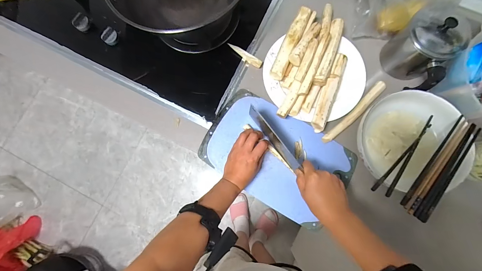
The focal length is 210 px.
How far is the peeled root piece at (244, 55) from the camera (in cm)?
55.1
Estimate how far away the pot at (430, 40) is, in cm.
48.6
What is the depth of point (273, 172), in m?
0.510
